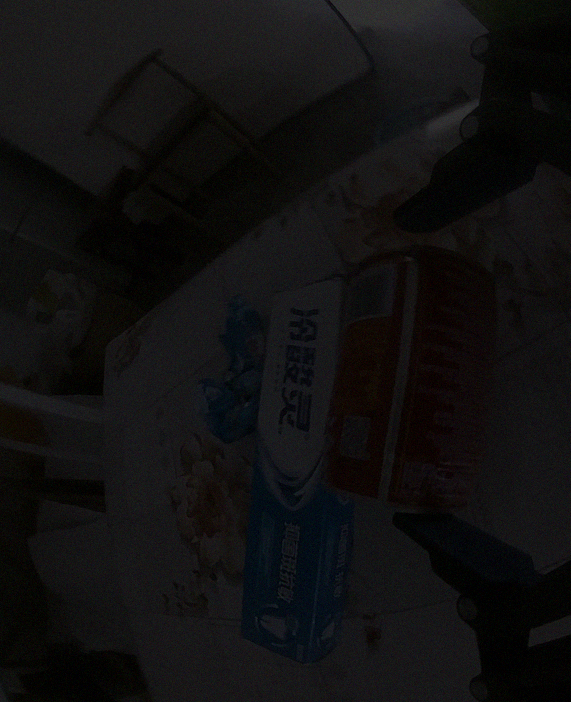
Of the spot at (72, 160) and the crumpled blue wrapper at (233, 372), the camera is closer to the crumpled blue wrapper at (233, 372).
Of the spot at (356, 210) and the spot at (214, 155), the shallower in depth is the spot at (356, 210).
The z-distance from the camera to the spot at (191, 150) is one hundred twenty-six centimetres.
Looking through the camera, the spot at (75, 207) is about one hundred thirty-five centimetres away.
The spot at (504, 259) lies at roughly fourteen centimetres from the camera.
